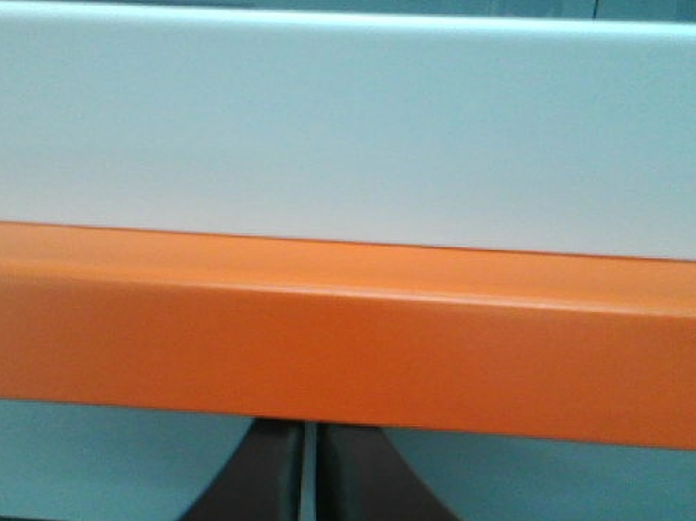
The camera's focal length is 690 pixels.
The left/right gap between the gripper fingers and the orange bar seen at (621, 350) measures 43 mm to the right.
